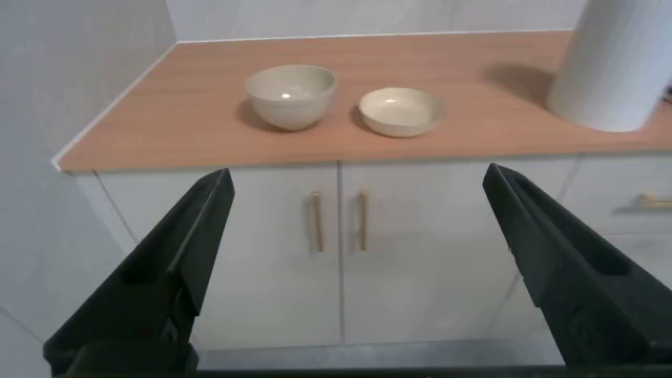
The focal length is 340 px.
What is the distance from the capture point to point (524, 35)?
2.971ft

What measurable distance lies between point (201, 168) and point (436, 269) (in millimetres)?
493

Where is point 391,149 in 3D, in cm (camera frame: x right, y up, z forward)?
(8.0, 6.2, 48.7)

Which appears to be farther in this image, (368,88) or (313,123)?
(368,88)

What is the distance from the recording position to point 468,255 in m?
0.68

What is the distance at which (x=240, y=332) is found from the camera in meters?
0.89

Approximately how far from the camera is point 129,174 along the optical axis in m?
0.50

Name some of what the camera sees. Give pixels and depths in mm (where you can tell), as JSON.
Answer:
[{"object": "white ribbed utensil holder", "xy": [620, 58], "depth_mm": 474}, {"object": "shallow cream dish", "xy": [399, 110], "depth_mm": 585}, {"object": "beige bowl", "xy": [291, 95]}]

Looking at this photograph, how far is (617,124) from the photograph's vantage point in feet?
1.68

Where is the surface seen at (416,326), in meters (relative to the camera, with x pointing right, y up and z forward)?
(0.206, -0.338, 0.862)

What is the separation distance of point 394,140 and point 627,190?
17.15 inches

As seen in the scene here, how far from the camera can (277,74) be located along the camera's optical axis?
566 millimetres

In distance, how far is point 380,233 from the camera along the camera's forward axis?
62.7 cm

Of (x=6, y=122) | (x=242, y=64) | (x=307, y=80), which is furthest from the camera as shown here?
(x=242, y=64)

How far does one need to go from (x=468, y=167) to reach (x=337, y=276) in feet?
1.16

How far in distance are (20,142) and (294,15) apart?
2.210 feet

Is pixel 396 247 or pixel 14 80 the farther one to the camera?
pixel 396 247

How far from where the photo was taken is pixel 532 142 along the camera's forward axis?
1.648ft
